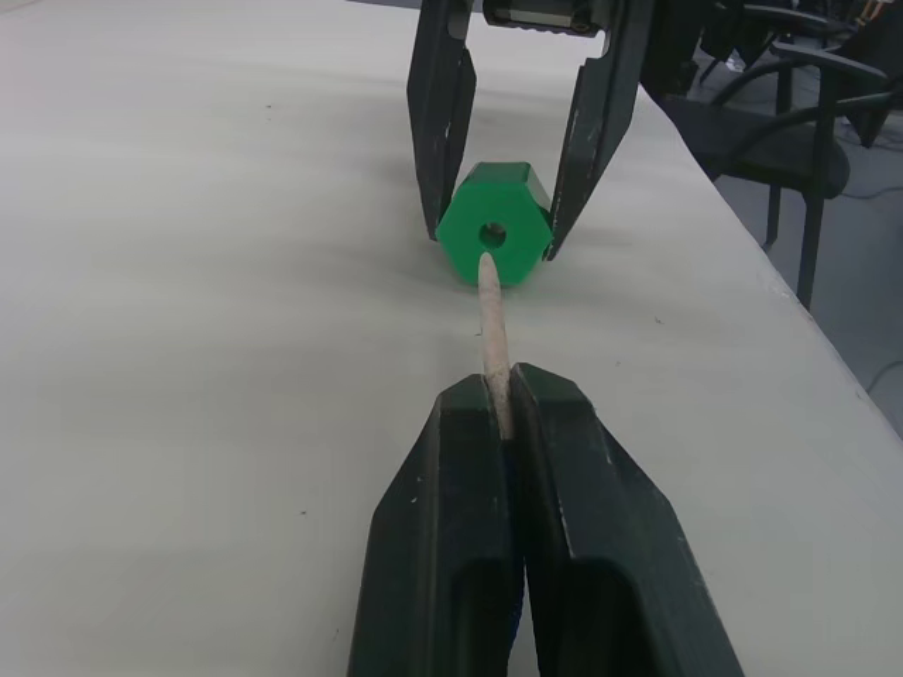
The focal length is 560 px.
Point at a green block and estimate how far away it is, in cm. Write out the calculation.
Position in the image: (497, 215)
Edge pixels: (440, 224), (548, 224)
Apparent size = 548 - 440 = 108 px
Real size ≈ 2.6 cm
Depth = focal length * real size / apparent size = 560 * 2.6 / 108 = 13.5 cm
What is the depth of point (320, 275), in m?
0.14
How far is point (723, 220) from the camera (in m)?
0.19
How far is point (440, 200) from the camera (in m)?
0.14
